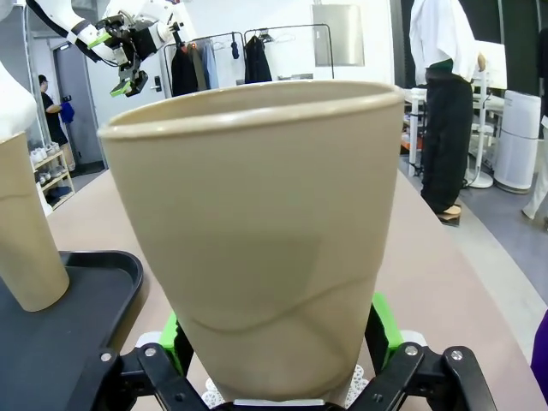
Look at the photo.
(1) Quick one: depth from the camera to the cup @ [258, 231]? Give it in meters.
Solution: 0.063 m.
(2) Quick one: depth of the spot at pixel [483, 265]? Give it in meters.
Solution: 1.438 m.
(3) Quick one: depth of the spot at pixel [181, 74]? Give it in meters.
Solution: 3.276 m.
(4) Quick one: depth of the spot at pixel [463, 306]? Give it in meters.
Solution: 0.197 m.
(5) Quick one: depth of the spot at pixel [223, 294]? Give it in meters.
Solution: 0.073 m.
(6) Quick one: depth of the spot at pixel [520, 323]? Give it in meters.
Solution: 1.043 m.
